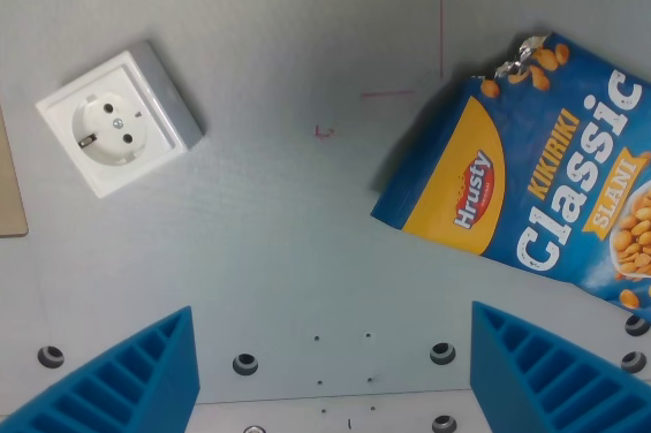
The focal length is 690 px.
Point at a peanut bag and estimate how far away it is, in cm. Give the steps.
Location: (565, 177)
Edge pixels: (530, 272), (612, 66)
Size in pixels = √((612 − 530)² + (272 − 66)²) = 222 px
Actual size ≈ 16.3 cm
Depth = focal length × actual size ÷ size in pixels = 690 × 16.3 ÷ 222 = 50.7 cm
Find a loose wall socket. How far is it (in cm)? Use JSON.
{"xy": [118, 121], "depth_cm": 49.0}
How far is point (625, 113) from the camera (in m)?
0.490
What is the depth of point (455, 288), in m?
0.617
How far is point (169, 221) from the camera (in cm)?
58.7
